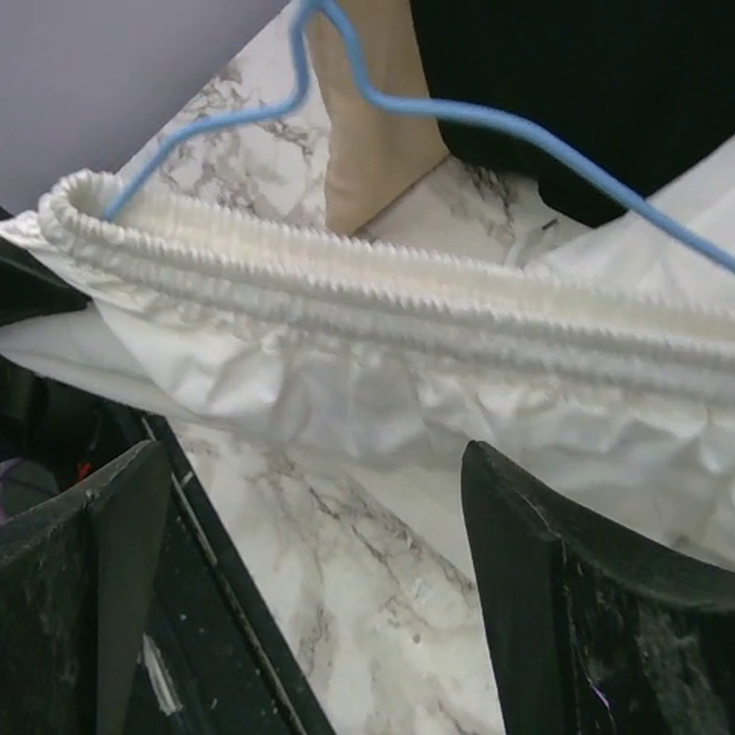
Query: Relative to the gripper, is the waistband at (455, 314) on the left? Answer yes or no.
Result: no
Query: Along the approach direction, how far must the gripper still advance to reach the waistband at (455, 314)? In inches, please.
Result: ~2.6 inches
